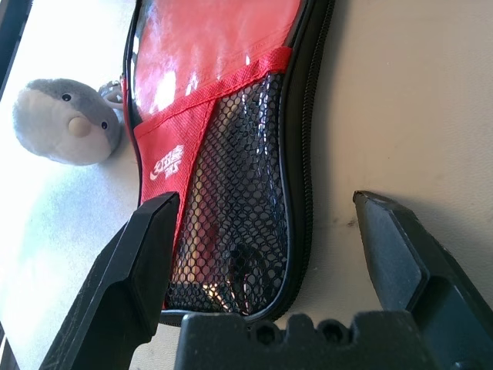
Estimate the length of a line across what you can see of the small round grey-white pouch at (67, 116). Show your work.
Physical size ≈ 6.6 cm
Endpoints: (54, 160), (79, 82)
Apparent size = √((79 − 54)² + (160 − 82)²) = 82 px
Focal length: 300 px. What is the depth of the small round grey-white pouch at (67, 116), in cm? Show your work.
Depth = focal length × physical size / apparent size = 300 × 6.6 / 82 = 24.1 cm
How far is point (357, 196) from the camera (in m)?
0.12
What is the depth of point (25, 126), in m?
0.23
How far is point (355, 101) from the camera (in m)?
0.15
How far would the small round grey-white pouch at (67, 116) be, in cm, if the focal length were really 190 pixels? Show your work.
Depth = focal length × physical size / apparent size = 190 × 6.6 / 82 = 15.3 cm
